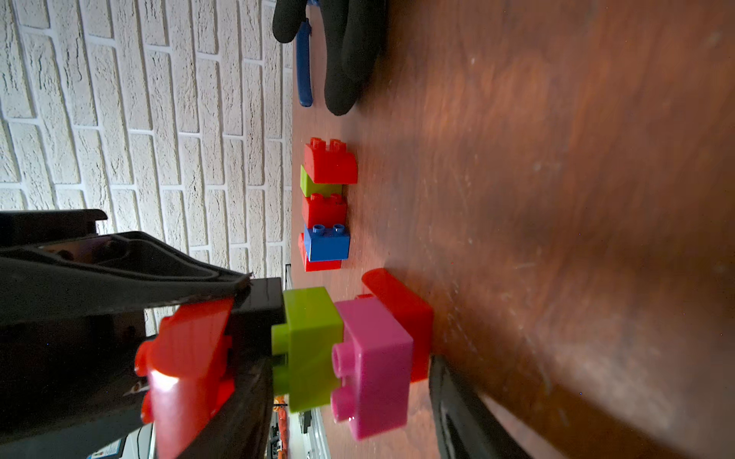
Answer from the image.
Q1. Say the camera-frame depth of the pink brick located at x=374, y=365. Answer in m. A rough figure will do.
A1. About 0.08 meters

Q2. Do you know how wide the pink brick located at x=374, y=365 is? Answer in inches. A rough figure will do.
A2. About 1 inch

